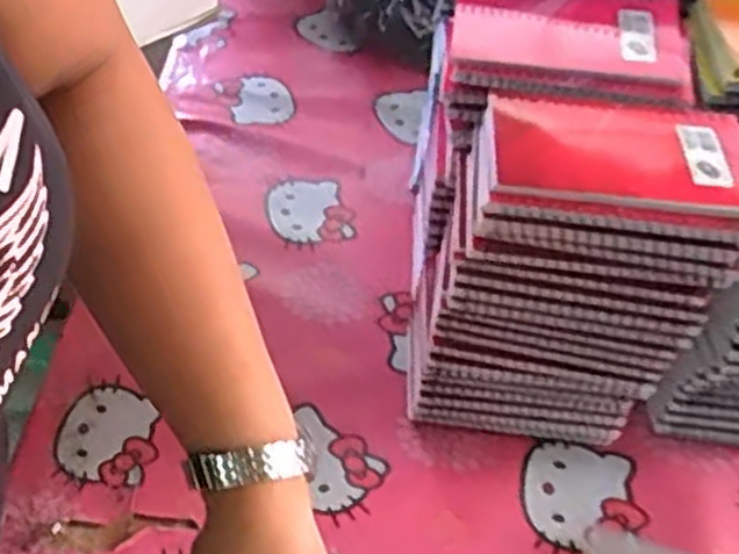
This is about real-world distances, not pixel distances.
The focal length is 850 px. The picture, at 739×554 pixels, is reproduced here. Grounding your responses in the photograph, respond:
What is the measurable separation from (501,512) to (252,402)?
28.4cm

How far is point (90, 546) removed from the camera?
53.5 cm

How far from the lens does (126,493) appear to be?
1.842 feet

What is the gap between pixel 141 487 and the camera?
0.56 metres

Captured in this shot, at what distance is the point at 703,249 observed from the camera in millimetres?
490

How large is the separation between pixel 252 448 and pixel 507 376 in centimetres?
25.8

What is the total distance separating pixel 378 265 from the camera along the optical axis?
72.2cm

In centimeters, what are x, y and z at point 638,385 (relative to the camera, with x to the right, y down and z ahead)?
(15.2, 6.5, 57.9)

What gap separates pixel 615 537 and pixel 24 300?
18.15 inches

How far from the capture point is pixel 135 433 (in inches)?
23.40

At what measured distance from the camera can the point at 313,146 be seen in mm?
809

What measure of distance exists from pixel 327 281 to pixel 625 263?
0.846 feet

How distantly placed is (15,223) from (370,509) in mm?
399

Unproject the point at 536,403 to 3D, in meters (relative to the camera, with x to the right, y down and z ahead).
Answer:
(0.100, 0.083, 0.613)

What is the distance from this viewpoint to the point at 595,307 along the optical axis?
0.54 metres

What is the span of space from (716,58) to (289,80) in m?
0.40

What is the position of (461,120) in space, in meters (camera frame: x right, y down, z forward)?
(0.052, -0.100, 0.574)

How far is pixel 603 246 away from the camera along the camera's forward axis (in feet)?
1.63
